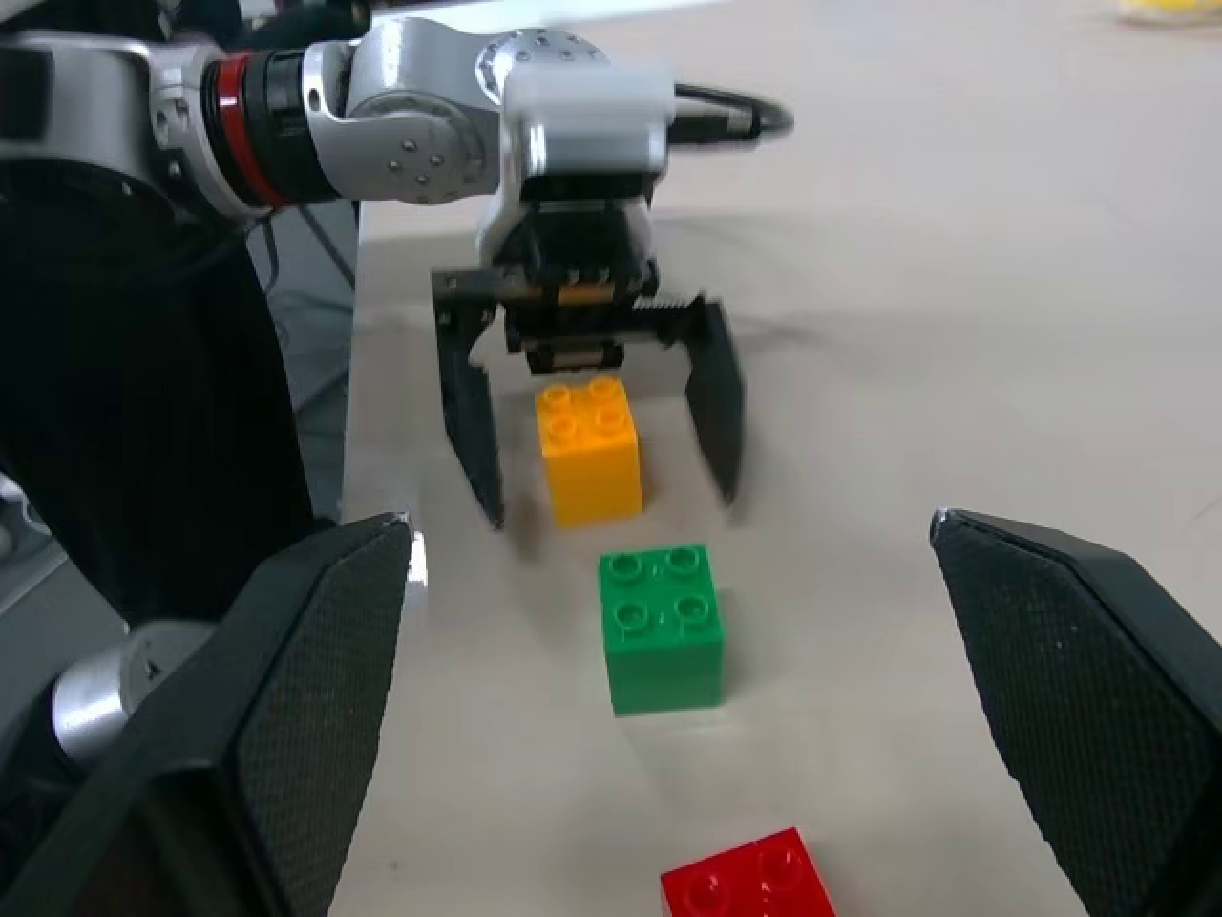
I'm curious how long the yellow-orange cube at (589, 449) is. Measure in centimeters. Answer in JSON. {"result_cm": 4.7}
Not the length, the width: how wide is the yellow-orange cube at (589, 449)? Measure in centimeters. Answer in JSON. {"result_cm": 3.0}
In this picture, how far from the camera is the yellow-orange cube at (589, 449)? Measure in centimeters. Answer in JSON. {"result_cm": 23.4}
